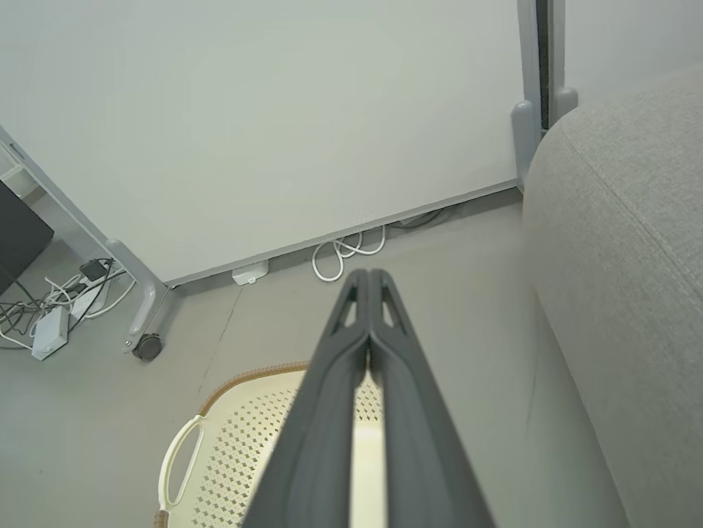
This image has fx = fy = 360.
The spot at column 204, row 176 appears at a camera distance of 760 mm.
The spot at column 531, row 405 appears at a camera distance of 500 mm.
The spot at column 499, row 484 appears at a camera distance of 448 mm.
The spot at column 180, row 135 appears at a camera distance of 700 mm.
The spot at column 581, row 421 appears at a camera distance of 460 mm.
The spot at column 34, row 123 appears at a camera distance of 687 mm.
